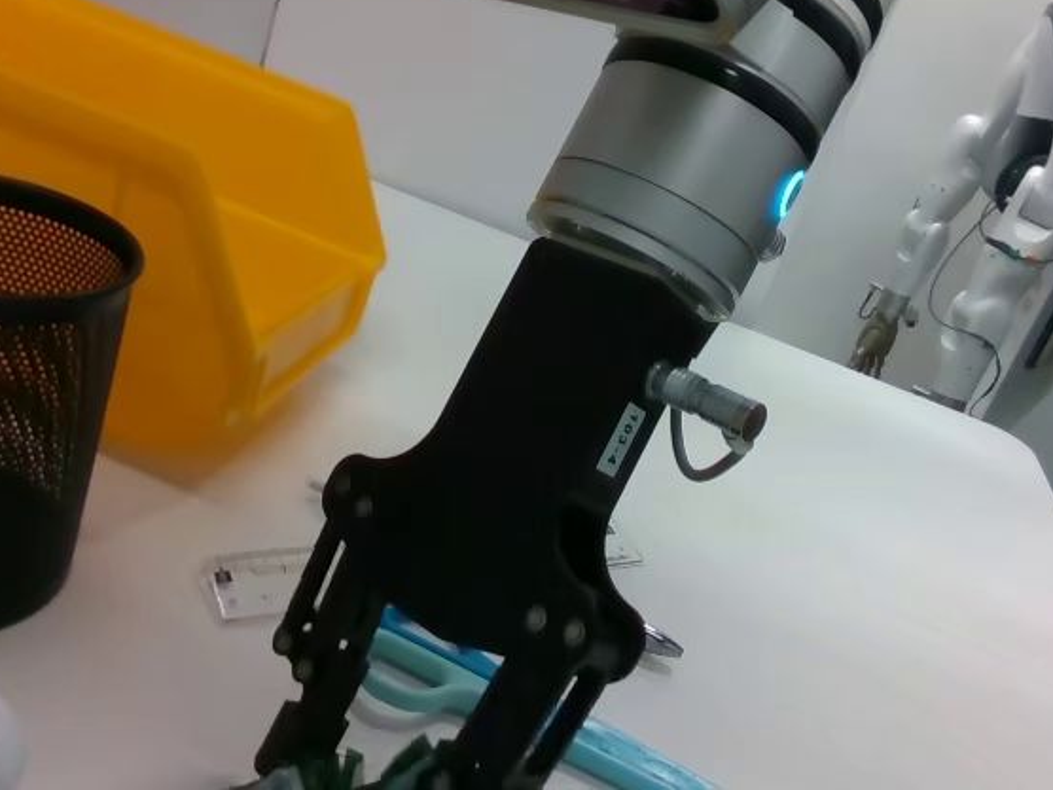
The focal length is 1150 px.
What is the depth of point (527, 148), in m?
0.817
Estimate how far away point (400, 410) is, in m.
0.521
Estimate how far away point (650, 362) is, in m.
0.249
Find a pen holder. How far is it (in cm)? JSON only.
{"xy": [2, 412], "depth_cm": 29.1}
